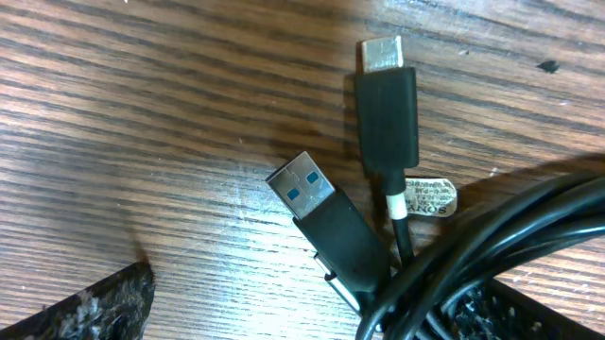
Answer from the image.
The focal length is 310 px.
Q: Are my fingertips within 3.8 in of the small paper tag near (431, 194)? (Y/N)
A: Y
